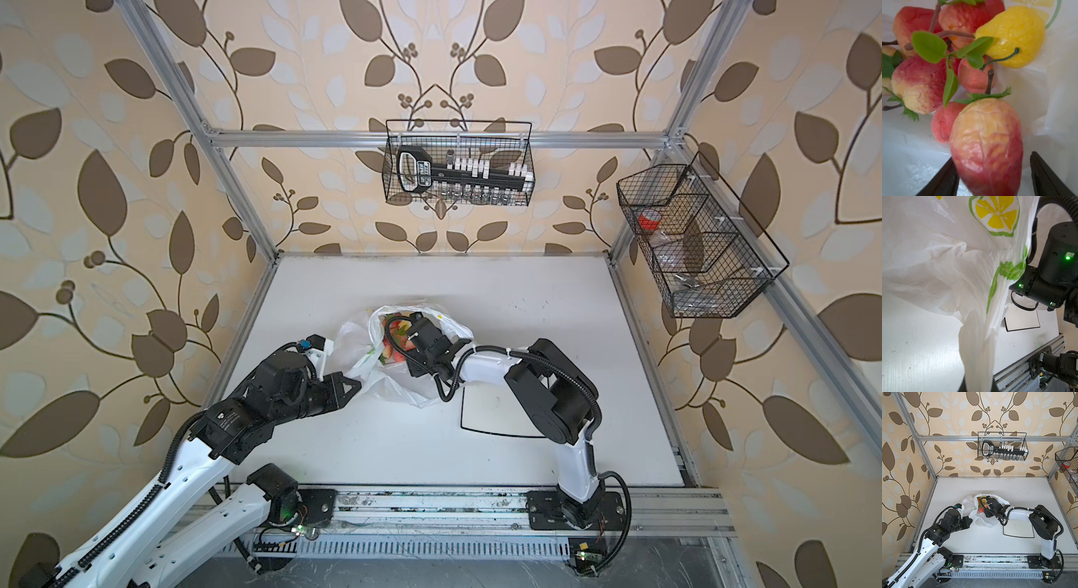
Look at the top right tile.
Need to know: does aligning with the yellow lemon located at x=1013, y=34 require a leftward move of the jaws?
No.
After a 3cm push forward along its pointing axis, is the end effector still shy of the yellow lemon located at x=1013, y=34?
Yes.
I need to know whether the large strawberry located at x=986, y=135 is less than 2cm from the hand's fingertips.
No.
